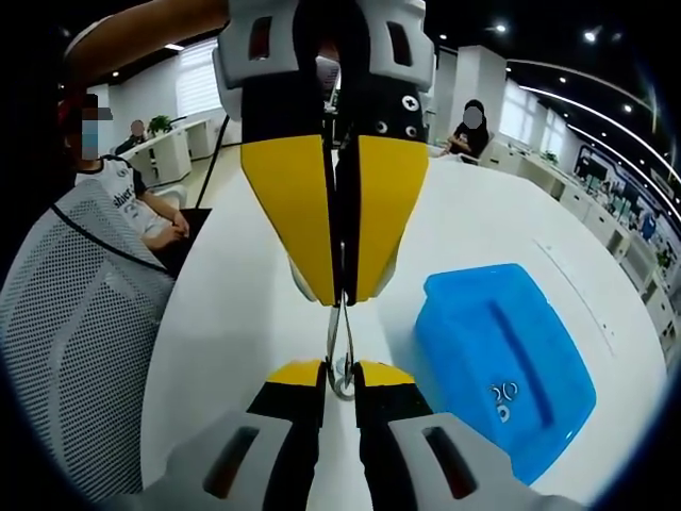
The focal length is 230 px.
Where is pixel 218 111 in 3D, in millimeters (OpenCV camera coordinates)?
(-2334, -2797, 3069)

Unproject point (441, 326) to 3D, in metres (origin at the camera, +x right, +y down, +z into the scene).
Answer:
(0.066, 0.045, 0.137)

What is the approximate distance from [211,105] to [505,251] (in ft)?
15.75

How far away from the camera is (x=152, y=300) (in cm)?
16.7

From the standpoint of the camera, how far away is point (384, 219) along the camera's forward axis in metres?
0.06

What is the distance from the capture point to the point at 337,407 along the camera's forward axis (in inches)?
5.07

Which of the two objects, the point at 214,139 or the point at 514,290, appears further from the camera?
the point at 214,139

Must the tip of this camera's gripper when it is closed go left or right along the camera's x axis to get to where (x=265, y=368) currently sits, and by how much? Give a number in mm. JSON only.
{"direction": "left", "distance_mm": 61}

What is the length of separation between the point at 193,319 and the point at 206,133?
413.8 cm

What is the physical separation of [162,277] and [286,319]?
0.491 ft

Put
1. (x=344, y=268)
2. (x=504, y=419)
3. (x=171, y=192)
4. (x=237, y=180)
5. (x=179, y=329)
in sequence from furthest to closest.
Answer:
(x=171, y=192)
(x=237, y=180)
(x=179, y=329)
(x=504, y=419)
(x=344, y=268)

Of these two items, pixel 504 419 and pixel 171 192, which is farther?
pixel 171 192

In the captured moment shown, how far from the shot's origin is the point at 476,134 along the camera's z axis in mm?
1676

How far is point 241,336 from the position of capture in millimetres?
163

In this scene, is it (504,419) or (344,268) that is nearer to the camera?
(344,268)

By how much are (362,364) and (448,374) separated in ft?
0.25

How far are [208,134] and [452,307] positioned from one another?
4299 millimetres

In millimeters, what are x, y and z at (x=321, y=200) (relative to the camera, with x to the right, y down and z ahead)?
(-5, -14, 52)

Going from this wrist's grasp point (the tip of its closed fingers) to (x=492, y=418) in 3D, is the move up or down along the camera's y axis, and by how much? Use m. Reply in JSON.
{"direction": "down", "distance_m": 0.024}

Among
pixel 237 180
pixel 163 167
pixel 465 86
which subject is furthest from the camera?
pixel 465 86

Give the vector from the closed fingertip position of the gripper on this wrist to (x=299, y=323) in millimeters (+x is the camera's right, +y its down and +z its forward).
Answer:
(-40, -9, 54)

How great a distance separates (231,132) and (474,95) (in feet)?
14.75

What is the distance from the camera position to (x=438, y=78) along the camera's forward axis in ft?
9.61

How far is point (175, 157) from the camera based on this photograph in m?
2.22

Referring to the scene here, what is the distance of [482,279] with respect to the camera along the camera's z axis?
167mm

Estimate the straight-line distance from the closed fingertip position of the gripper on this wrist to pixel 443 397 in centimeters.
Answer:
8.0

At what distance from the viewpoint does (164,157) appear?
7.075ft
